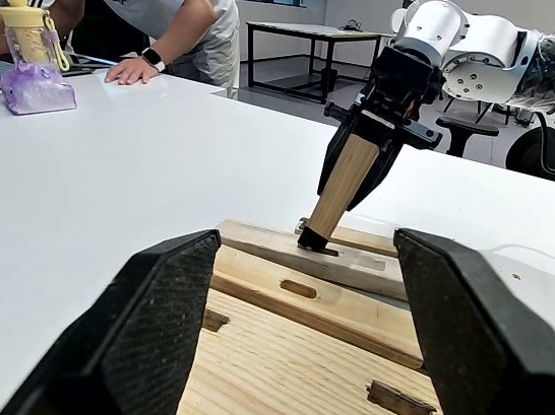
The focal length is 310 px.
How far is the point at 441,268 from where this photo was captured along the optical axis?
0.218ft

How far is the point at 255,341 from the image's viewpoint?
20.5cm

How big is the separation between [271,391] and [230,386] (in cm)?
2.5

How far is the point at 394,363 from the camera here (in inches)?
7.73

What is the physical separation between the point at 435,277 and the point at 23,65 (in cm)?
79.5

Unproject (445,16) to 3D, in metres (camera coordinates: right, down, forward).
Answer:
(0.147, -0.166, 0.265)

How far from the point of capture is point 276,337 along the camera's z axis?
208 mm

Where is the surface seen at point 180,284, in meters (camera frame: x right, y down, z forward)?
(-0.023, 0.019, 0.075)

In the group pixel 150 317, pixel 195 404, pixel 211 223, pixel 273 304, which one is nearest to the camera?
pixel 150 317

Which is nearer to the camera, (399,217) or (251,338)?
(251,338)

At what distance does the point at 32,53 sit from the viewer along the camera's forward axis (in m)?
0.636

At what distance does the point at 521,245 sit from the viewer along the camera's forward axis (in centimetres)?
35.9

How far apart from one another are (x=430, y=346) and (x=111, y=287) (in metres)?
0.072

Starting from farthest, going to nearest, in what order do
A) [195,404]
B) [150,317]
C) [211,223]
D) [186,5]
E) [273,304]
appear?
[186,5] → [211,223] → [273,304] → [195,404] → [150,317]

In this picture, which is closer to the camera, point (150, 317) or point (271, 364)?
point (150, 317)

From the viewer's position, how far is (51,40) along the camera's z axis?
0.649 m

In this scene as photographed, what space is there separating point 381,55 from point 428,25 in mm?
83

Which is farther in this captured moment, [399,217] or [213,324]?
[399,217]

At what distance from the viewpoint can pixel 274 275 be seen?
25.4 centimetres

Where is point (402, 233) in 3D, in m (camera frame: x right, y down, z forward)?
(0.038, 0.008, 0.090)

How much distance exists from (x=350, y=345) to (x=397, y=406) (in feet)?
0.147

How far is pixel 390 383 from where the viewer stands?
18.4cm

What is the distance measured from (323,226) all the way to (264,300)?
0.260 feet
